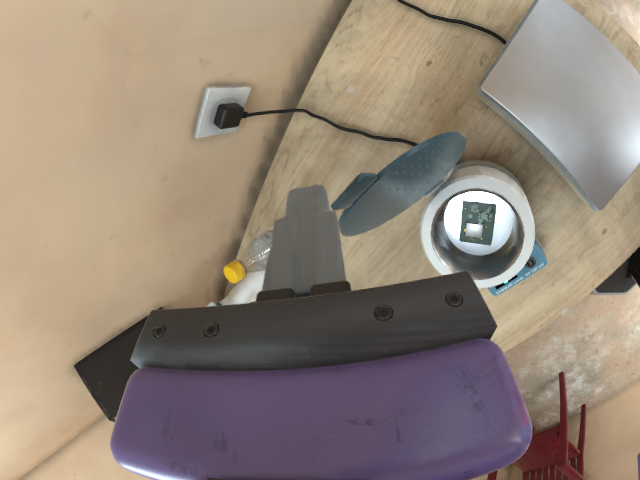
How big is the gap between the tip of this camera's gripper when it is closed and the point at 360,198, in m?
0.053

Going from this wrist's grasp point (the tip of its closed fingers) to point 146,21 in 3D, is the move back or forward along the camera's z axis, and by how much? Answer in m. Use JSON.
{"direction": "forward", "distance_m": 0.023}

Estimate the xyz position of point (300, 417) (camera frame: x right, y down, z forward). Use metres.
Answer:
(-0.004, 0.033, 0.043)

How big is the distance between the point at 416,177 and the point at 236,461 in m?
0.227

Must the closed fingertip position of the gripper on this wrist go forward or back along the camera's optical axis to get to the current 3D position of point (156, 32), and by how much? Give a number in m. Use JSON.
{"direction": "forward", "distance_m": 0.043}

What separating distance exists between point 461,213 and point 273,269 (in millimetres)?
329

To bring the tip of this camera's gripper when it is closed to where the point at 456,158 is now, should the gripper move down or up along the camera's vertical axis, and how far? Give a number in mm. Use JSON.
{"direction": "up", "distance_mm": 61}

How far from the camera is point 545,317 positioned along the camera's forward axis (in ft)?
1.174

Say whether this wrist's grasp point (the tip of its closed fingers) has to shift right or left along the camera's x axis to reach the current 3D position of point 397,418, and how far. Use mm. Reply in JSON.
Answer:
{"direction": "right", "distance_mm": 19}

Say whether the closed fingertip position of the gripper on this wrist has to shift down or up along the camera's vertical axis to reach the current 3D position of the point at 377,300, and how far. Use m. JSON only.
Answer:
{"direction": "down", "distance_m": 0.032}

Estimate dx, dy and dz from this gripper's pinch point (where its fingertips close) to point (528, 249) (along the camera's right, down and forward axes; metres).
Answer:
(0.253, 0.029, 0.108)

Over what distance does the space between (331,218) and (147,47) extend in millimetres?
288

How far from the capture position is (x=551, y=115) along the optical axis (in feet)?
0.667

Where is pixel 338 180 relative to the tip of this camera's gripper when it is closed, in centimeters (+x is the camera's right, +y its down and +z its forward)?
(3.9, -9.0, 33.4)

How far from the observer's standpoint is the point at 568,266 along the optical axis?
0.310 metres

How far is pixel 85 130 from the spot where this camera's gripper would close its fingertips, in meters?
0.280

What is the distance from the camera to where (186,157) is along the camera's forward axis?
38.4cm

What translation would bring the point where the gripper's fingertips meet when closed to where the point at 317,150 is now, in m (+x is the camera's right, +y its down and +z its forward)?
(0.001, -0.146, 0.332)

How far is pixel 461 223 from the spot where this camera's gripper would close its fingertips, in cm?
27.8

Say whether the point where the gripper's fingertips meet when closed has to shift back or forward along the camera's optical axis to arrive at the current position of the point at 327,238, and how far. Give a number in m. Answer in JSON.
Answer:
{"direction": "back", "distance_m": 0.049}
